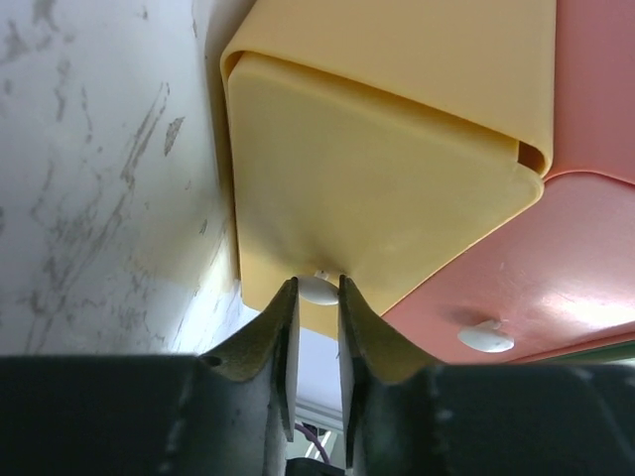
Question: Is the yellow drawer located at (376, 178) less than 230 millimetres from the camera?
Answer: yes

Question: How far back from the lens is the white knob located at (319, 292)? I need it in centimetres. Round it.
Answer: 14 centimetres

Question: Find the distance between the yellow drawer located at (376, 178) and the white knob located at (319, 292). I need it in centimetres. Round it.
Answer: 6 centimetres

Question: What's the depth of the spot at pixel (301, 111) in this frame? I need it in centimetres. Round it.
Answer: 8 centimetres

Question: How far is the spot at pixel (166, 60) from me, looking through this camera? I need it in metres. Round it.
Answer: 0.06 metres

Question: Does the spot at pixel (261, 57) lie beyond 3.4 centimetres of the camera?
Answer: yes

